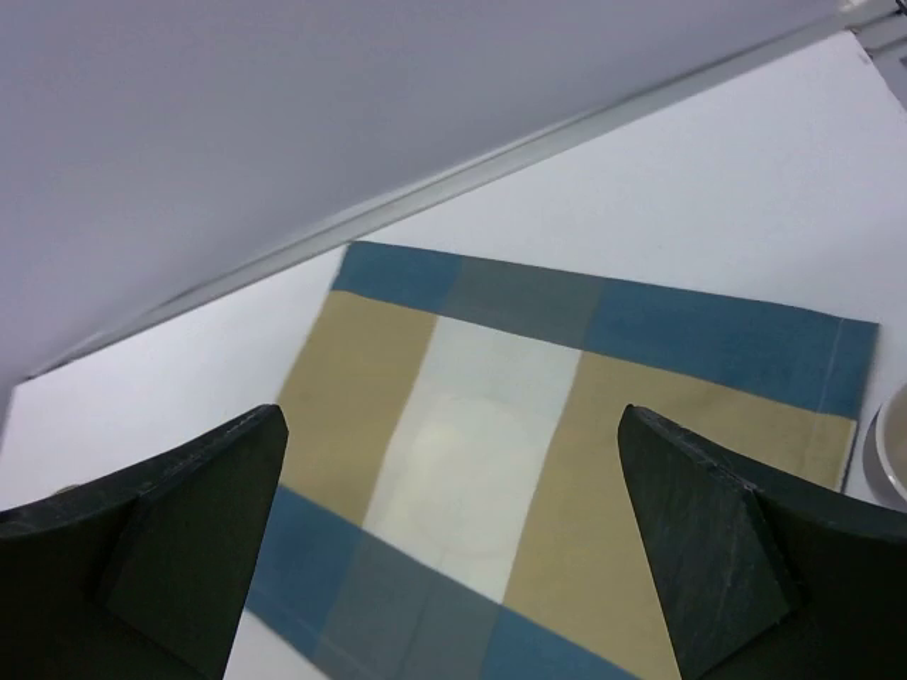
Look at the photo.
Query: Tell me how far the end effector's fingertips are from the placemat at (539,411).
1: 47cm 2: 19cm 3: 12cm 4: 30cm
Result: 4: 30cm
